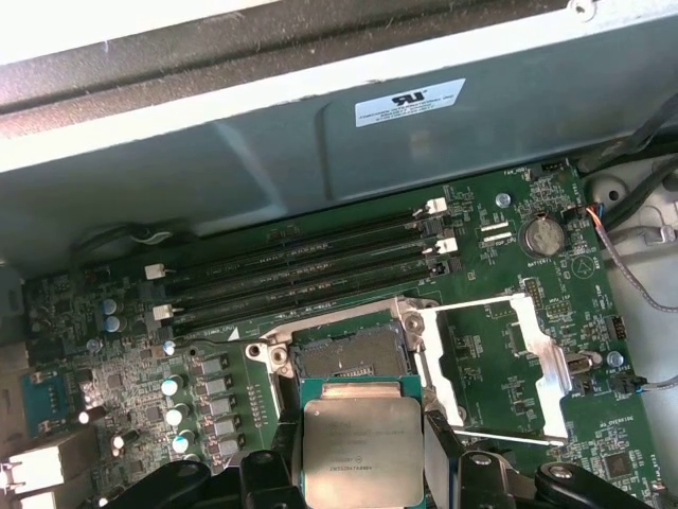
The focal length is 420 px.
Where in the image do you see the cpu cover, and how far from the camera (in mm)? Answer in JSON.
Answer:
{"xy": [553, 366], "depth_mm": 160}

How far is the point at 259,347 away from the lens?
0.216 m

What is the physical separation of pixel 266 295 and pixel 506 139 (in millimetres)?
136

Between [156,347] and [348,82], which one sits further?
[156,347]

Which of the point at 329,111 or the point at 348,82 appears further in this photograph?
the point at 329,111

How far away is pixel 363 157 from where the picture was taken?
157mm

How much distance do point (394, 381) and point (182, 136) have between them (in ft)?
0.350

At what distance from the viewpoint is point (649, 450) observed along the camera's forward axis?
0.213 meters

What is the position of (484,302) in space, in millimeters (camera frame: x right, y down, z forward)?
(76, 23, 219)

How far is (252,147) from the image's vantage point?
0.125 meters

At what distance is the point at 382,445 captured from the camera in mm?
146

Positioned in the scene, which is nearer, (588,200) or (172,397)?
(172,397)

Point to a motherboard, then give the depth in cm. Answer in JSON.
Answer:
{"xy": [509, 255], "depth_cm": 22.2}

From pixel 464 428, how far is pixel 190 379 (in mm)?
144

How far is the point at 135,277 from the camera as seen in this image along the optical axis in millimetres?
221

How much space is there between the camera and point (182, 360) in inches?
8.56

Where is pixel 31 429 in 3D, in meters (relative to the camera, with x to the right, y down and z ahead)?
(-0.151, 0.083, 0.202)

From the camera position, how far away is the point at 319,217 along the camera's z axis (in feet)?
0.731

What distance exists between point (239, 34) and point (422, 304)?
168 mm
